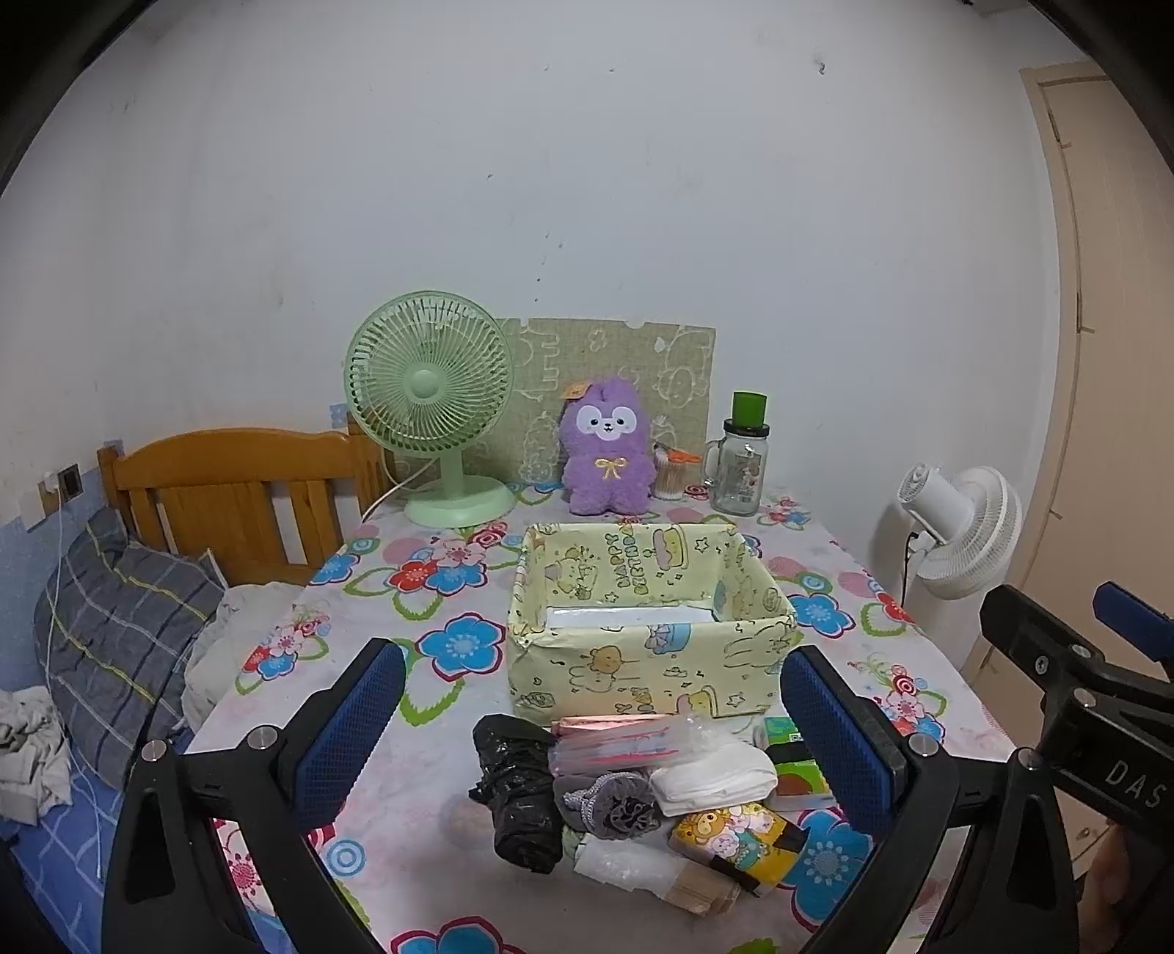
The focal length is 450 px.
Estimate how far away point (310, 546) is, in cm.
78.5
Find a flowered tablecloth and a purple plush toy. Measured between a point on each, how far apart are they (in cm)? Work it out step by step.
Flowered tablecloth: pixel (441, 588), depth ≈ 47.8 cm
Purple plush toy: pixel (605, 456), depth ≈ 65.2 cm
Gap across the image ≈ 25.0 cm
Depth gap = 65.2 − 47.8 = 17.4 cm
Straight-line distance = √(gap across the image² + depth gap²) = √(25.0² + 17.4²) = 30.5 cm
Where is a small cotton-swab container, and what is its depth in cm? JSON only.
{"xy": [671, 477], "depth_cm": 71.6}
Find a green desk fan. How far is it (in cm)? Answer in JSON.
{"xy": [434, 403], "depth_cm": 50.8}
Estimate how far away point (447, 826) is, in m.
0.224
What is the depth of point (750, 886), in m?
0.174
